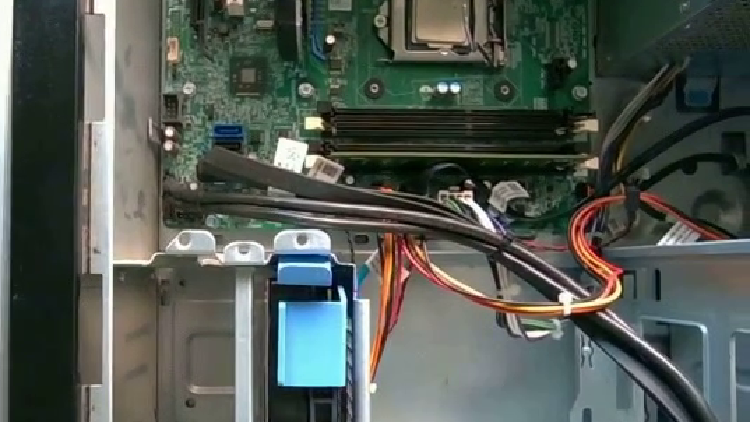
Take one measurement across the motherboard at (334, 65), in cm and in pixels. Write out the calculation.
Actual size ≈ 24.6 cm
Edges: (164, 65), (591, 65)
Size in pixels = 591 - 164 = 427 px
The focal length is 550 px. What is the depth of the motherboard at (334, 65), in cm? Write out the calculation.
Distance = focal length * actual size / size in pixels = 550 * 24.6 / 427 = 31.7 cm
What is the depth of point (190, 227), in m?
0.311
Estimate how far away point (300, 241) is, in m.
0.171
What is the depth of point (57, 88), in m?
0.153
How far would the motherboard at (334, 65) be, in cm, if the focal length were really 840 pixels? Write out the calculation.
Distance = focal length * actual size / size in pixels = 840 * 24.6 / 427 = 48.4 cm
